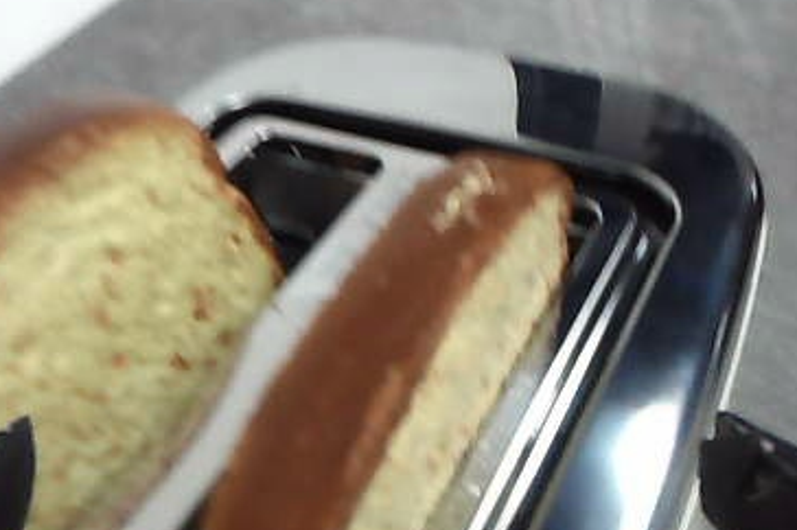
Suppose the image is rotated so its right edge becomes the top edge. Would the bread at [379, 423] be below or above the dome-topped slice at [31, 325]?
above
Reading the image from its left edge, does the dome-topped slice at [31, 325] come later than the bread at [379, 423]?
no
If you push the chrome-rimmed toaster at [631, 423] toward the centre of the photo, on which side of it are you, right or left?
right
